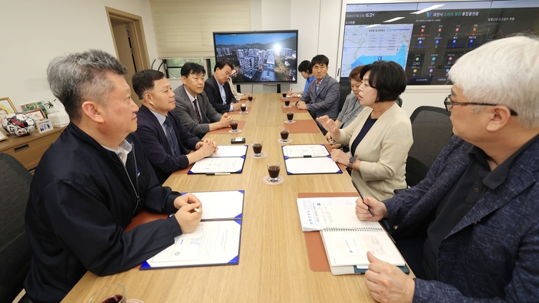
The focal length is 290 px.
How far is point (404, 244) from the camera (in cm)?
116.9
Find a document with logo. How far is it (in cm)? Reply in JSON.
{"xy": [207, 234], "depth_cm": 93.2}
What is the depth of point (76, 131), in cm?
90.5
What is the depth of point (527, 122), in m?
0.713
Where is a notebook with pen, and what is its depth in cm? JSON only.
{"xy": [346, 233], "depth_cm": 91.1}
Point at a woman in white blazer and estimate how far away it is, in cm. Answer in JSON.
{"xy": [376, 132], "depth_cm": 145.6}
